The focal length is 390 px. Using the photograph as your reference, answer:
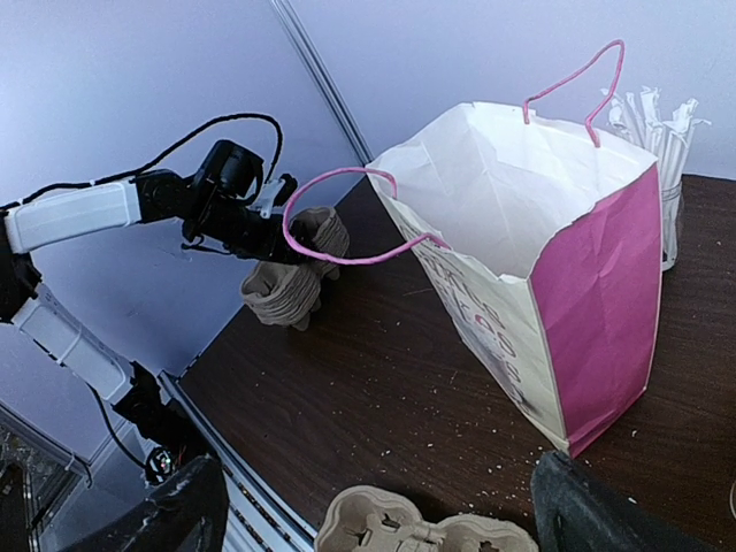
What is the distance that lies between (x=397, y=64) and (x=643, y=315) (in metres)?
0.698

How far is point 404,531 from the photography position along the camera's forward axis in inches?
13.22

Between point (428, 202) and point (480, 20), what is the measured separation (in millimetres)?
439

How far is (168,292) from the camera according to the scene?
0.723 m

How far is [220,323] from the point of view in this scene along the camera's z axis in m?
0.821

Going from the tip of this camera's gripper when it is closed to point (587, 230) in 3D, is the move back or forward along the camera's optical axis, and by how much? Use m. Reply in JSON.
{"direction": "forward", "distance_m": 0.082}

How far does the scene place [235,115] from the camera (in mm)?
748

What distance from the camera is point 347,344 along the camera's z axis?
0.569 m

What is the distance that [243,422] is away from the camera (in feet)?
1.773

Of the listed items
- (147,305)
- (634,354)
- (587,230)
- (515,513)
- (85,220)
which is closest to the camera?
(587,230)

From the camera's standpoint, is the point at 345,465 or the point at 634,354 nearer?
the point at 634,354

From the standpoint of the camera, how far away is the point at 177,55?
0.633m

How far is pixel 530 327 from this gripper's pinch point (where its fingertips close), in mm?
125

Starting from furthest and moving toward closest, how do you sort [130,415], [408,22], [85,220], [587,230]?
[408,22] > [130,415] > [85,220] > [587,230]

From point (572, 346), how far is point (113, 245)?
74.8cm

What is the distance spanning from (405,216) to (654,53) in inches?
20.15

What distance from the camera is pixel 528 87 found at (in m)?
0.601

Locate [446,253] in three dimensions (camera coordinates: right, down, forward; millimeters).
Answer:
(43, -11, 225)

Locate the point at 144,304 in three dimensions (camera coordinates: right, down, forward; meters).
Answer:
(-0.460, 0.063, 0.690)

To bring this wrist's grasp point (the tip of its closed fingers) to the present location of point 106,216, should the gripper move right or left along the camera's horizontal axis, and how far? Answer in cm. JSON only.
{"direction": "left", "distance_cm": 31.9}

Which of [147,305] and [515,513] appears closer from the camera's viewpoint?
[515,513]

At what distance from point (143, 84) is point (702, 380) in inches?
37.94

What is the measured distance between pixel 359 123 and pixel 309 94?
147 mm

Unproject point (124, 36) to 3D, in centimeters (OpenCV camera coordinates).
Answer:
(-47.4, -45.0, 54.4)

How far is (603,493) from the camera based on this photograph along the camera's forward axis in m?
0.065

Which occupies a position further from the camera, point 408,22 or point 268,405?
point 408,22

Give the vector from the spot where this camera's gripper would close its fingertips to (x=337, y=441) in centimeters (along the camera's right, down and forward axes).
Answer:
(-4.7, 15.4, 36.2)
